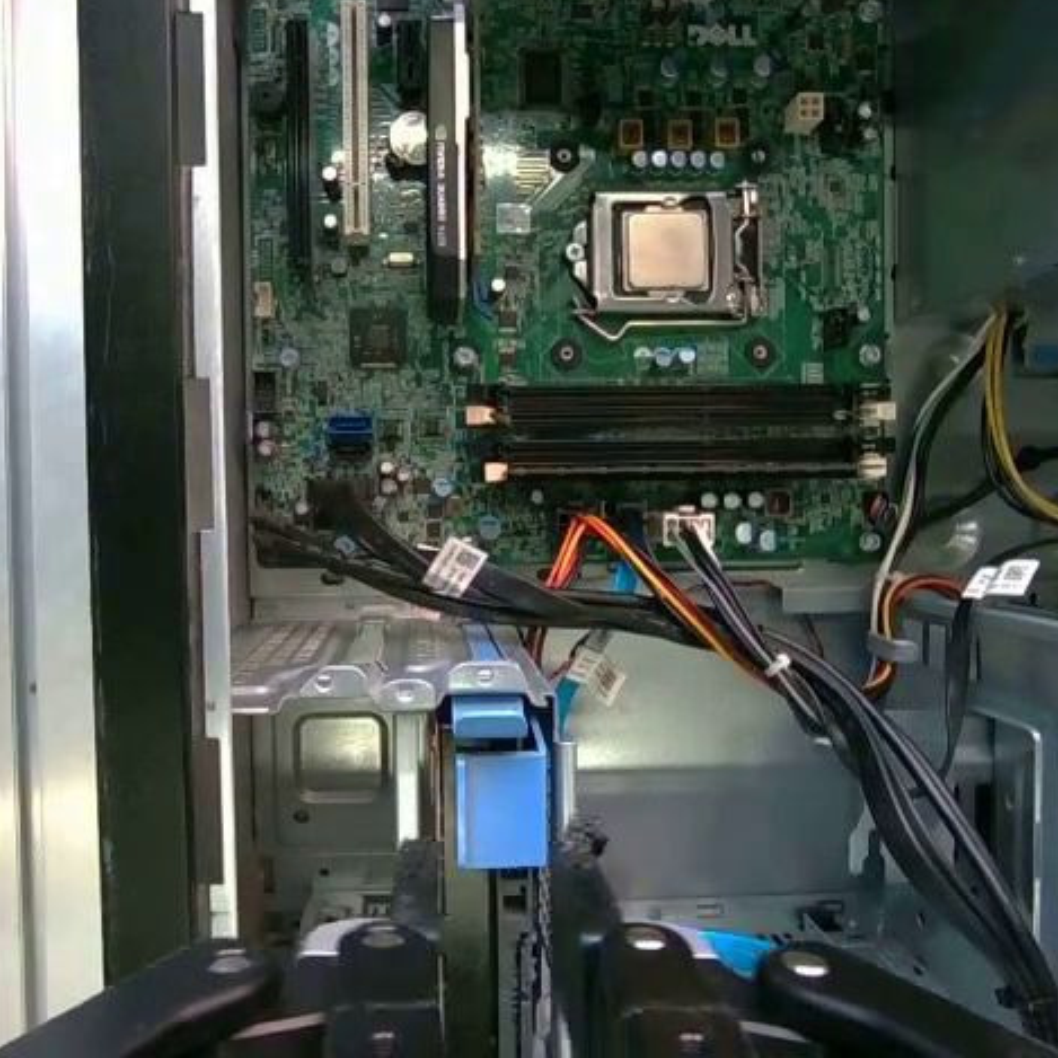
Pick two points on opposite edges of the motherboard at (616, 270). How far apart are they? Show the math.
Real span ≈ 24.5 cm
Endpoints: (251, 270), (887, 270)
Apparent span = 887 - 251 = 636 px
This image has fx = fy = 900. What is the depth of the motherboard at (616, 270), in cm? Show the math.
Depth = focal length * real span / apparent span = 900 * 24.5 / 636 = 34.7 cm
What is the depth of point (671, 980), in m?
0.099
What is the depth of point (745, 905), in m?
0.366
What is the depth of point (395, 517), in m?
0.339
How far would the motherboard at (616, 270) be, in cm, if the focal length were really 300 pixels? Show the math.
Depth = focal length * real span / apparent span = 300 * 24.5 / 636 = 11.6 cm
